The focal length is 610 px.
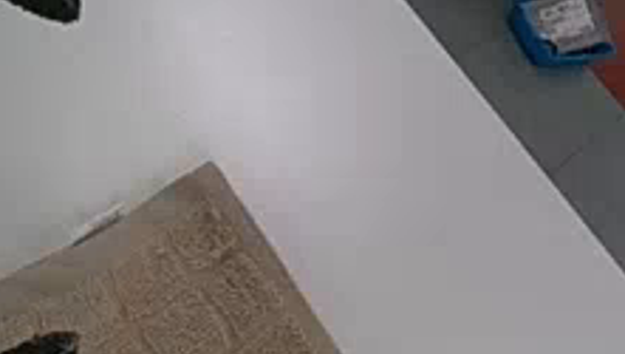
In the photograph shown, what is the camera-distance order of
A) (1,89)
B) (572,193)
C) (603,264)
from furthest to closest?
(572,193) → (603,264) → (1,89)

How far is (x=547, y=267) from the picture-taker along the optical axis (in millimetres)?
336

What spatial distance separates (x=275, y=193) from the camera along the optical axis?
0.291 metres

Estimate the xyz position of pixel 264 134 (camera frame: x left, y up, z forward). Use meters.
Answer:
(0.024, 0.021, 0.304)

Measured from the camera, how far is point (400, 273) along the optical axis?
299mm

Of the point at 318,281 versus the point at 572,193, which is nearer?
the point at 318,281

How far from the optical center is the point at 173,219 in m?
0.264

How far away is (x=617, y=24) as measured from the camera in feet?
7.049

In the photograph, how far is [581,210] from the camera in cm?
160.0

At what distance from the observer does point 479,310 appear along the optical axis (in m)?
0.307

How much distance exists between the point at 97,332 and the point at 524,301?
21.2 centimetres

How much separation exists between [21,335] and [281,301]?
0.335 feet

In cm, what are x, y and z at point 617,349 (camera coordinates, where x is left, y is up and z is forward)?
(-16.6, -9.4, 32.8)

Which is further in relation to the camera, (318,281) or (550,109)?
(550,109)

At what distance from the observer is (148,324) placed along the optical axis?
0.241 m

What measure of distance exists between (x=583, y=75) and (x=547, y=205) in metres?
1.742

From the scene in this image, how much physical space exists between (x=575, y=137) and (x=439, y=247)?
62.56 inches

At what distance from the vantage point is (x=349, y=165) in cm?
31.6

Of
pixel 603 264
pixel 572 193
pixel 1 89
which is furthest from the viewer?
pixel 572 193

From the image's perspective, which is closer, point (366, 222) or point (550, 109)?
point (366, 222)

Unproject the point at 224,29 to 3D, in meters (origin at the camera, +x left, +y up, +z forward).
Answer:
(0.046, 0.077, 0.323)

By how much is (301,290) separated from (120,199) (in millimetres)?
88

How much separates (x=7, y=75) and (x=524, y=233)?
0.894ft
